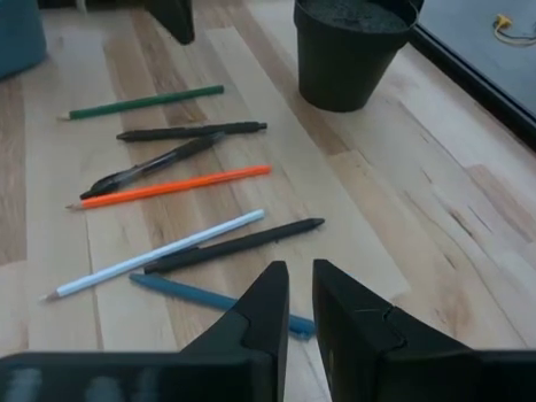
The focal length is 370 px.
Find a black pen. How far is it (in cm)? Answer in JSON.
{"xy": [197, 256], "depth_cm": 27.9}
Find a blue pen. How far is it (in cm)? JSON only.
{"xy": [302, 327], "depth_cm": 25.3}
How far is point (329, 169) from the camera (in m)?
0.356
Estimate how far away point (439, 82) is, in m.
0.470
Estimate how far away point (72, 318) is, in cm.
24.8
